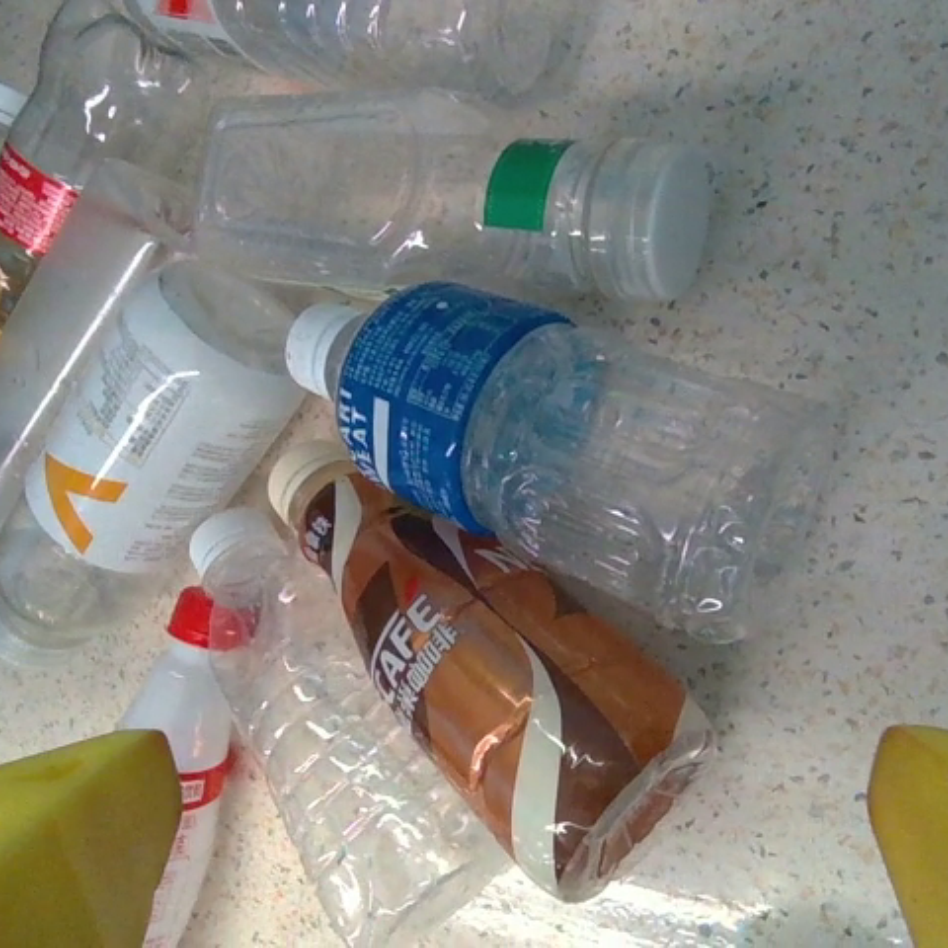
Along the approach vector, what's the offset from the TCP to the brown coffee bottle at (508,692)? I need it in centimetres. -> 7.3 cm
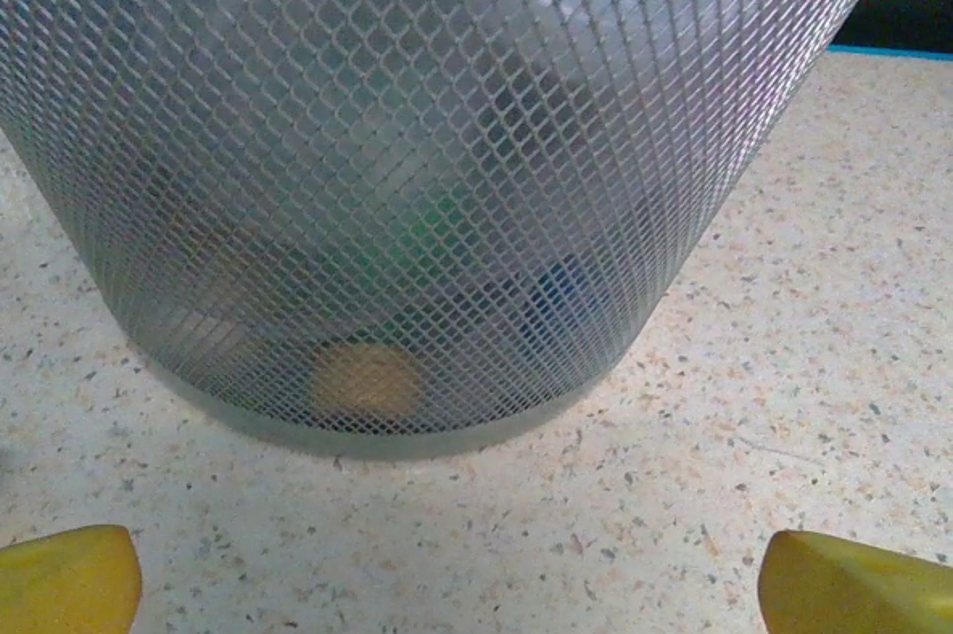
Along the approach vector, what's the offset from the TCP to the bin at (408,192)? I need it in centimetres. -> 3.5 cm
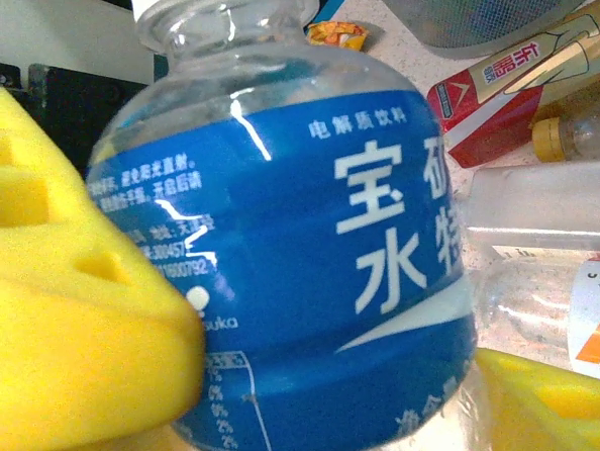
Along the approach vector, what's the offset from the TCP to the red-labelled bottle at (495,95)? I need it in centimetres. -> 21.7 cm
